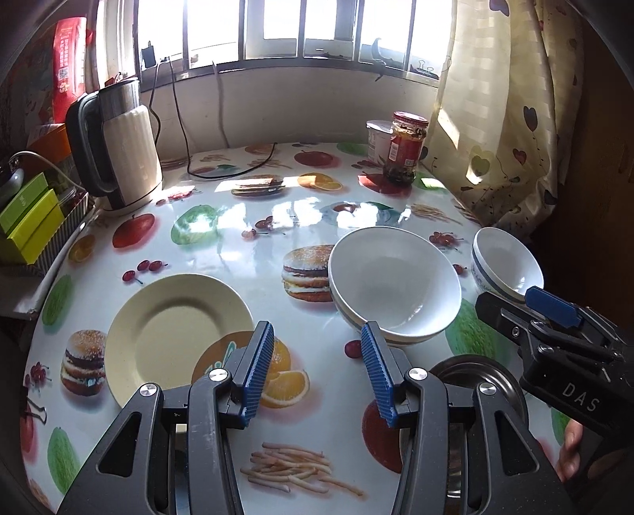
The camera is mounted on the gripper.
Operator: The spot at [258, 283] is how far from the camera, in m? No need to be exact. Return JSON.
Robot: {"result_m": 0.25}
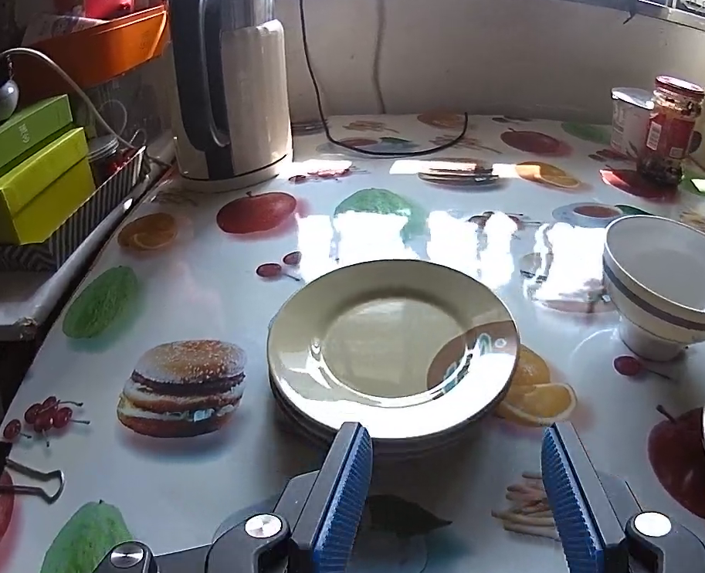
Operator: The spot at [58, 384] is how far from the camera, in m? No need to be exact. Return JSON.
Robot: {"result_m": 0.31}
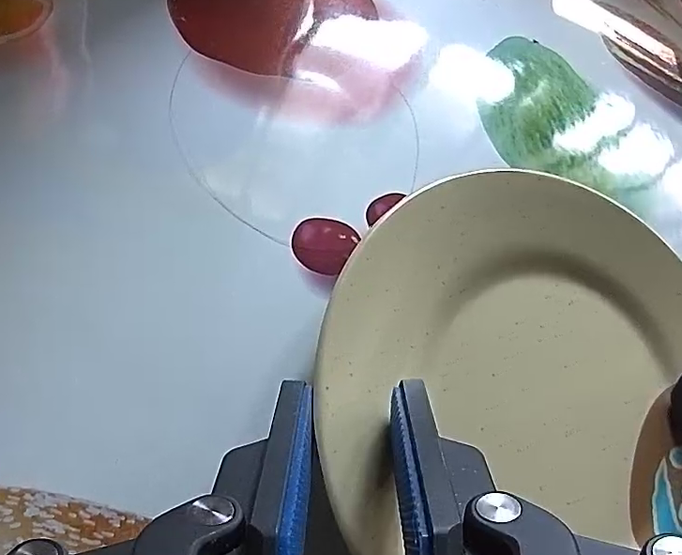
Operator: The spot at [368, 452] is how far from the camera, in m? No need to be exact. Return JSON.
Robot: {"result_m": 0.12}
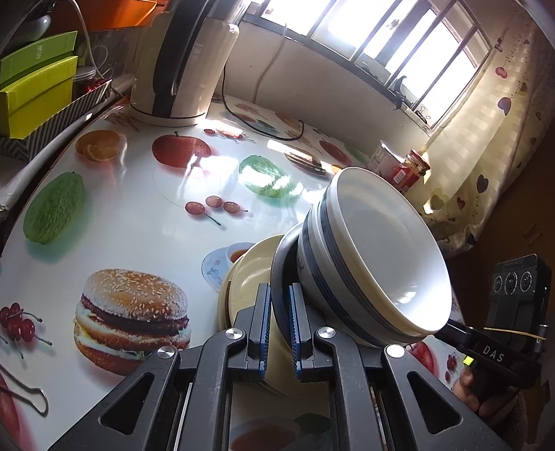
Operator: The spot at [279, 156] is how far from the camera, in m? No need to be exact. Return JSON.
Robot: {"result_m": 0.36}
